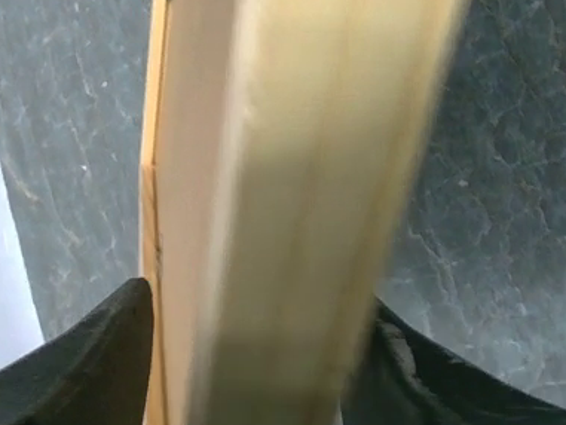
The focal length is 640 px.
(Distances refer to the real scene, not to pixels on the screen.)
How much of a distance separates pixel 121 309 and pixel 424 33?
75 millimetres

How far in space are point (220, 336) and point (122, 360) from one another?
0.032 m

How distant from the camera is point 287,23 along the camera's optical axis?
67 millimetres

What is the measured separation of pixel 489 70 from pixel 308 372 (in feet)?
0.718

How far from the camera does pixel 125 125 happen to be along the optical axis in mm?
453

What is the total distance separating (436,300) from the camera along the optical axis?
0.322 m

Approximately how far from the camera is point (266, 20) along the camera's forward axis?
67 mm

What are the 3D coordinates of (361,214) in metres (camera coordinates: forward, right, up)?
(0.079, 0.009, 0.000)

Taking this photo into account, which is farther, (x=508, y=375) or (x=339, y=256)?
(x=508, y=375)

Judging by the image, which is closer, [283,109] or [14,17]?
[283,109]

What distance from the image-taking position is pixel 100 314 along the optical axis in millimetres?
116

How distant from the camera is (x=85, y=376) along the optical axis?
0.287 feet

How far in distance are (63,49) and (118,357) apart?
16.81 inches

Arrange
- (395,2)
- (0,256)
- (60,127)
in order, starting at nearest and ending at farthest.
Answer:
(395,2) < (60,127) < (0,256)

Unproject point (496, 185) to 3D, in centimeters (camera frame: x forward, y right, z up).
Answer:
(28.6, 9.3, 1.2)

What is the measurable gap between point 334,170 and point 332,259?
12 millimetres

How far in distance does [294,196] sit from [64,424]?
0.039 m

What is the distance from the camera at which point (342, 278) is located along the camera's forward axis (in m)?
0.083

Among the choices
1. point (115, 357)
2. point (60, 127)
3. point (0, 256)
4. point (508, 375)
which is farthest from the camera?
point (0, 256)

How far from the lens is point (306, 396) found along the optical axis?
3.60 inches

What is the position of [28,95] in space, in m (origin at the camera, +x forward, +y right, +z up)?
(0.533, -0.216, 0.099)

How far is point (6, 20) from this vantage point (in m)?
0.526

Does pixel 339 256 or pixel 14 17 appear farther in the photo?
pixel 14 17
